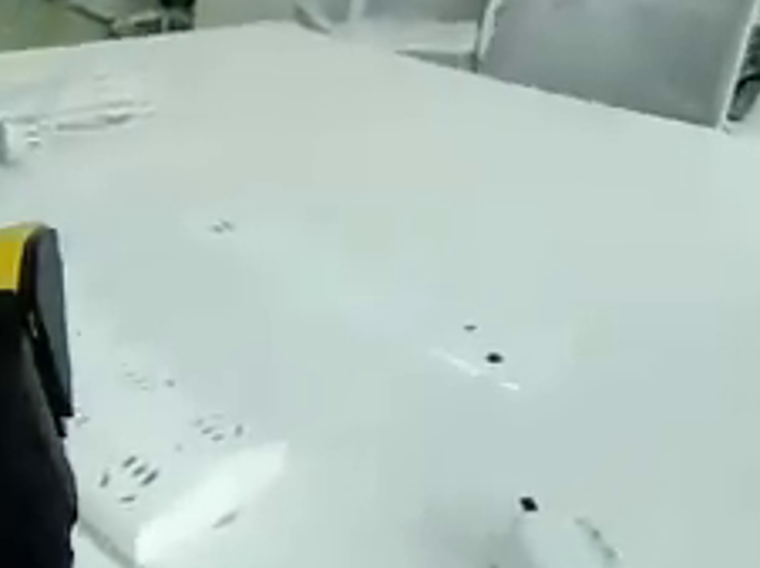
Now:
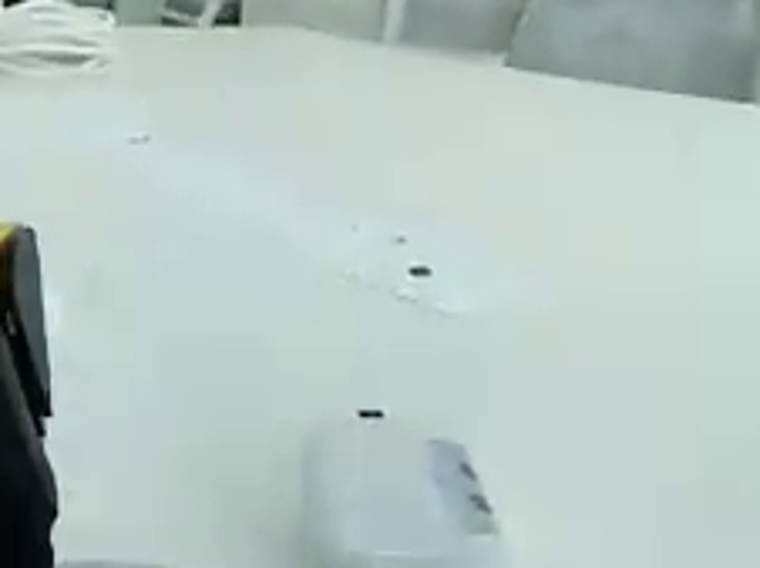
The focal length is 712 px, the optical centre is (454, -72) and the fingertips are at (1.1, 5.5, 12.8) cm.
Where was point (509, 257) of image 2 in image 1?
[551, 321]
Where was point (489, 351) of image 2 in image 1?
[555, 422]
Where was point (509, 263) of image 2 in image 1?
[552, 329]
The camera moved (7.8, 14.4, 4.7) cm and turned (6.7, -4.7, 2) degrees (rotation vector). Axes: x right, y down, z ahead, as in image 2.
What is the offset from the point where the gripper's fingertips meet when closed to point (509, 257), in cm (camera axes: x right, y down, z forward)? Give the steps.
Same point in image 1: (551, 321)
Lens distortion: too large to triangulate
Depth by eye ≈ 32.1 cm
Right of the camera ≈ 2.7 cm
Down from the camera ≈ 16.1 cm
From the fingertips = (right, down, depth) − fingertips = (2.7, 16.1, 32.1) − (1.1, 5.5, 12.8) = (1.6, 10.6, 19.3) cm
Would closing now pinch that exact spot? no
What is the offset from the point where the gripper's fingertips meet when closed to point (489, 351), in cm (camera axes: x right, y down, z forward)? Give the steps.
Same point in image 1: (555, 422)
Lens distortion: too large to triangulate
Depth by eye ≈ 22.7 cm
Right of the camera ≈ 1.3 cm
Down from the camera ≈ 15.5 cm
From the fingertips = (right, down, depth) − fingertips = (1.3, 15.5, 22.7) − (1.1, 5.5, 12.8) = (0.2, 10.0, 9.9) cm
Would closing now pinch that exact spot? no
